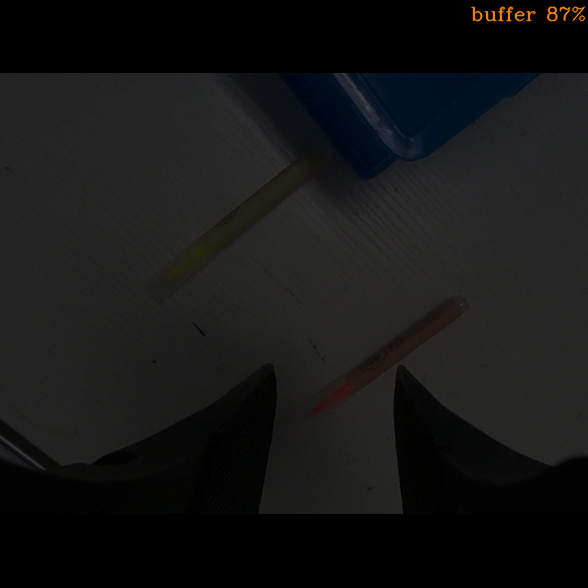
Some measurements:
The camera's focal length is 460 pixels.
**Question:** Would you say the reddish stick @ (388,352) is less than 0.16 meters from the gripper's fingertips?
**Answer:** yes

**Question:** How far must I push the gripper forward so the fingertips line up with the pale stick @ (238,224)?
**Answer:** ~0.108 meters

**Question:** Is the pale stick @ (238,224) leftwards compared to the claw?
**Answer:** yes

